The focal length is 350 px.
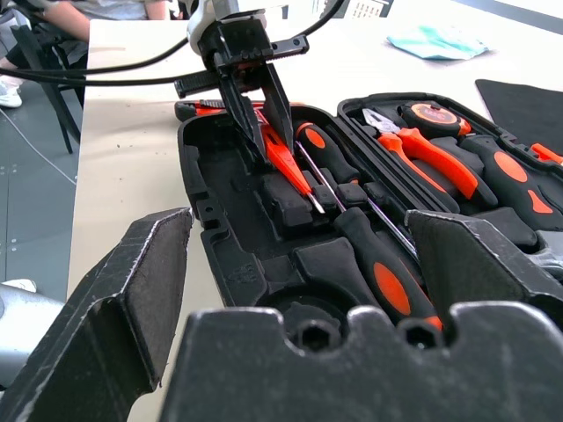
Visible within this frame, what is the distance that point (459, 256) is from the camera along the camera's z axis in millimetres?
77

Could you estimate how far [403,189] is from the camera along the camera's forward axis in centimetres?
24.8

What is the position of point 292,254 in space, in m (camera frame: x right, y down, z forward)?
(0.008, 0.028, 0.205)

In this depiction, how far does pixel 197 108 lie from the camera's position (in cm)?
33.8

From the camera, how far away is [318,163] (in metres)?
0.284

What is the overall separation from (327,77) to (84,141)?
315 mm

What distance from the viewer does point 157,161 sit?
29.6 cm

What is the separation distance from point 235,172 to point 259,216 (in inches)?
2.03

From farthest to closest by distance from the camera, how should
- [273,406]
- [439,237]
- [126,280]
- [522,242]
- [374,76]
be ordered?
[374,76] → [522,242] → [439,237] → [126,280] → [273,406]

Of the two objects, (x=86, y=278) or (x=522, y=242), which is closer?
(x=86, y=278)

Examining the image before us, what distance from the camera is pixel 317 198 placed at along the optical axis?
9.50 inches

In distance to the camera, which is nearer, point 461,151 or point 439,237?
point 439,237

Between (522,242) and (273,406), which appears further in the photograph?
(522,242)

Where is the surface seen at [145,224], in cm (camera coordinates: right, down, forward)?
(-3.0, 0.4, 7.8)

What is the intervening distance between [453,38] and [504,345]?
2.324ft

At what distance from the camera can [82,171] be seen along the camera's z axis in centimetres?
27.8

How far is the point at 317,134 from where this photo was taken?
297 millimetres

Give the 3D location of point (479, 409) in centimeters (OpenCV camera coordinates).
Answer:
(2.1, 2.2, 3.7)

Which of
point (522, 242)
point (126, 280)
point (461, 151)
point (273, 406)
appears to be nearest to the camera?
point (273, 406)

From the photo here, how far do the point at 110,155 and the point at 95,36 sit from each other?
343 millimetres

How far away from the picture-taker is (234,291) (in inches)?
6.95

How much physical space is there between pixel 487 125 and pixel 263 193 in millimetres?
240

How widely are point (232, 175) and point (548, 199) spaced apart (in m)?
0.240
